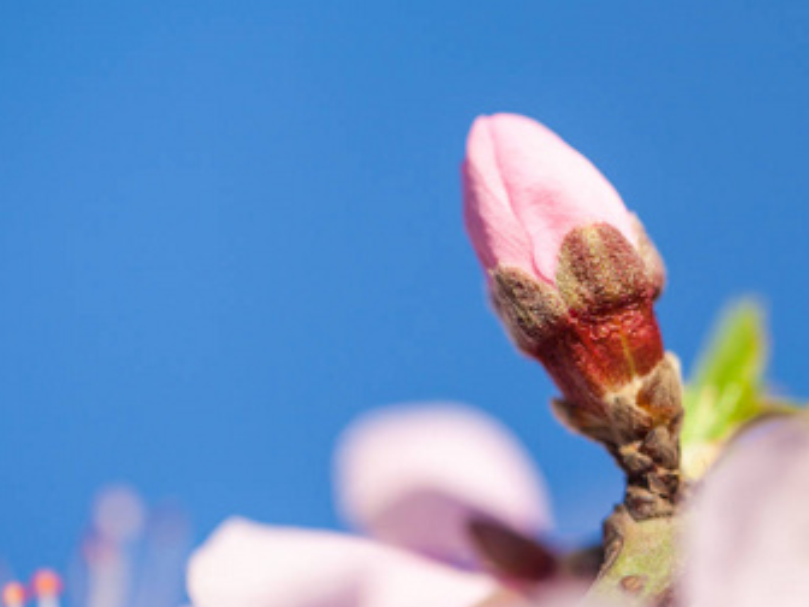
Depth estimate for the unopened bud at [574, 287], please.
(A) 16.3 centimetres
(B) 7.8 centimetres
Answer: (B) 7.8 centimetres
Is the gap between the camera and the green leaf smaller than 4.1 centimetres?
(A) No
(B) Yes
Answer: (A) No
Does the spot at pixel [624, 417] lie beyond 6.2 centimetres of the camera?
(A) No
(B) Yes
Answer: (B) Yes
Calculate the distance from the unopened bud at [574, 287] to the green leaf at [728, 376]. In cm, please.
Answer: 1.9 centimetres
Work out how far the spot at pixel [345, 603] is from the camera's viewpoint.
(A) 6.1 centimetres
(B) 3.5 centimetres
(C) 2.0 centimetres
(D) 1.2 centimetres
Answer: (A) 6.1 centimetres
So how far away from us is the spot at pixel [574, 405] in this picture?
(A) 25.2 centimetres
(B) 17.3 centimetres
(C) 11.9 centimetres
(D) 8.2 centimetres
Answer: (D) 8.2 centimetres
